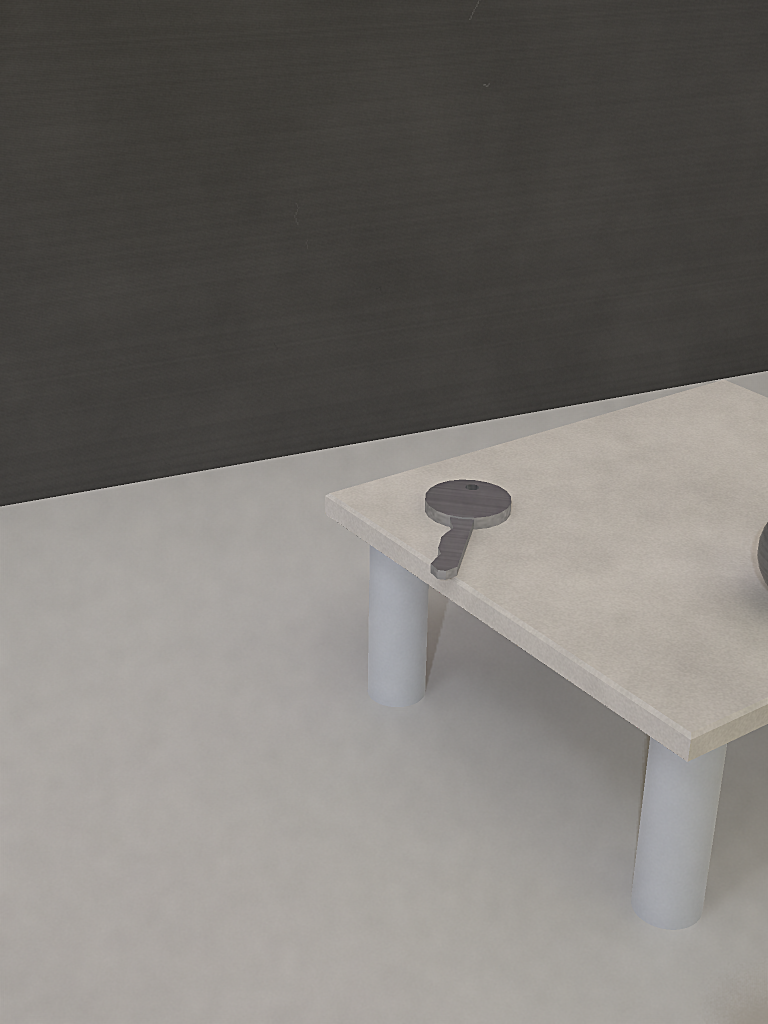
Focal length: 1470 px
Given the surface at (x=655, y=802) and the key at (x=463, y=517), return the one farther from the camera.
the key at (x=463, y=517)
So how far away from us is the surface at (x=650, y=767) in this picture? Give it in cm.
35.6 centimeters
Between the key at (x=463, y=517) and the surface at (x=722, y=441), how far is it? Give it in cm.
10.8 centimeters
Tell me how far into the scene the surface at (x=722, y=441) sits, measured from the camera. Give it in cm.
47.4 centimeters
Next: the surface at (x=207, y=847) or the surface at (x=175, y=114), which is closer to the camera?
the surface at (x=207, y=847)
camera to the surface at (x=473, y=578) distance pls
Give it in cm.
39.0 centimeters
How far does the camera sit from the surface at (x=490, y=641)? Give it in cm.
49.2 centimeters
